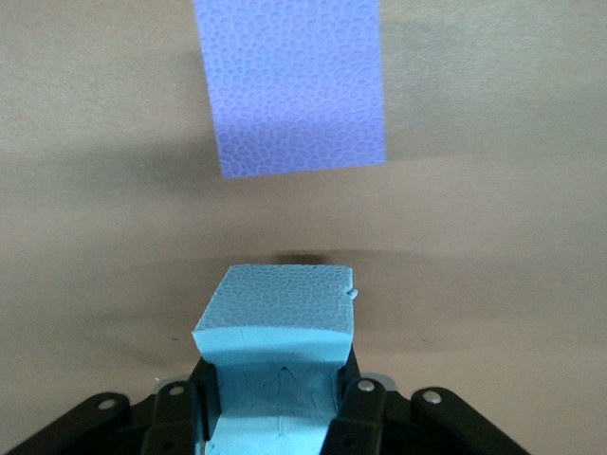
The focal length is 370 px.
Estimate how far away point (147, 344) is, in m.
0.22
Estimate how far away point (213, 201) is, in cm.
18.9
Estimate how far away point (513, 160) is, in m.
0.18
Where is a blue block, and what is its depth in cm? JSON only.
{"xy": [280, 318], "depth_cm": 14.0}
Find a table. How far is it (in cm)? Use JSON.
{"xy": [493, 237], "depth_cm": 18.7}
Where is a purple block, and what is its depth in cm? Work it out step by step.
Pixel: (289, 85)
Edge pixels: (208, 89), (381, 81)
Apparent size = sqrt((381 - 208)^2 + (89 - 81)^2) = 173 px
Actual size: about 7.0 cm
Distance = focal length * actual size / apparent size = 370 * 7.0 / 173 = 15.0 cm
